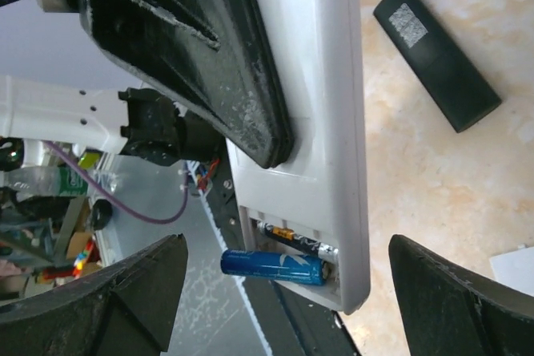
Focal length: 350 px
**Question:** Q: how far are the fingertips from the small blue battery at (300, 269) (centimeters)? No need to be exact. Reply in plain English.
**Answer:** The distance separating the small blue battery at (300, 269) from the fingertips is 3cm.

